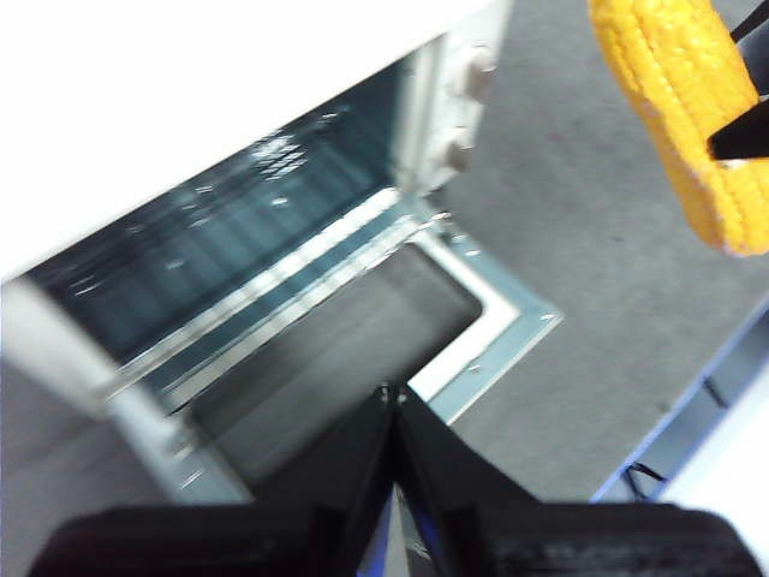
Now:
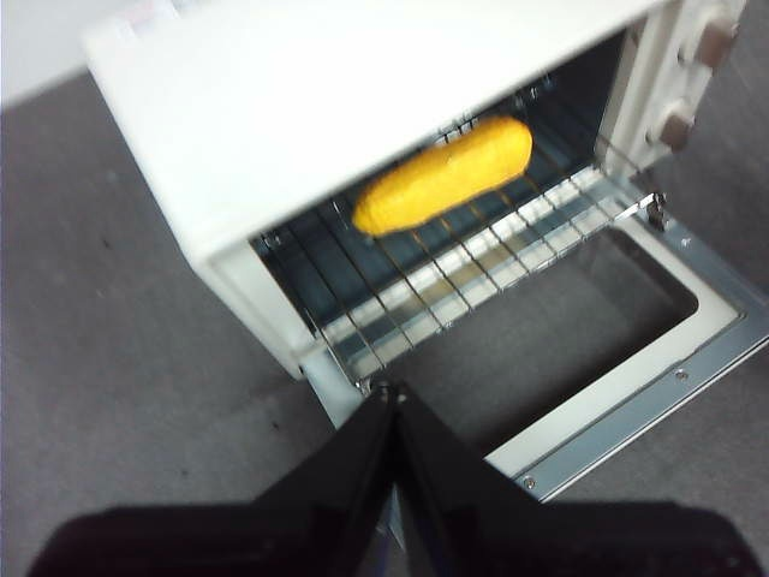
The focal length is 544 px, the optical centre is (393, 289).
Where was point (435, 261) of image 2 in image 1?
[246, 284]
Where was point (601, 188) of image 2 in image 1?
[398, 206]
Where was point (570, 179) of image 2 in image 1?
[369, 200]
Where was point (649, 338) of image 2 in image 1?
[449, 340]
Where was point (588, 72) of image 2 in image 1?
[377, 102]
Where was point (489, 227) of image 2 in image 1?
[298, 248]
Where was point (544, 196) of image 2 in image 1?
[348, 216]
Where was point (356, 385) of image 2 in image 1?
[171, 416]
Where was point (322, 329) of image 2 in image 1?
[128, 364]
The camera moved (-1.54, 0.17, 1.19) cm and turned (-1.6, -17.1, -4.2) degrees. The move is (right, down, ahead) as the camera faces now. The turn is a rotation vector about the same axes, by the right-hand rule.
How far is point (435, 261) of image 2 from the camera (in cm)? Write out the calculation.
Match in image 1: (246, 284)
Lens distortion: small
Corrected for the turn = (246, 284) rotated by (1.6, 17.1, 4.2) degrees = (413, 265)
Disparity in x = 413 - 435 = -22 px
Pixels from centre = 413 - 393 = 20 px
Depth = (focal length * move right - pixels from centre * move ahead) / disparity = (544 * (-1.54) - 20 * 1.19) / (-22) = (-837.76 - 23.8) / (-22) = -861.56 / (-22) = 39.2 cm
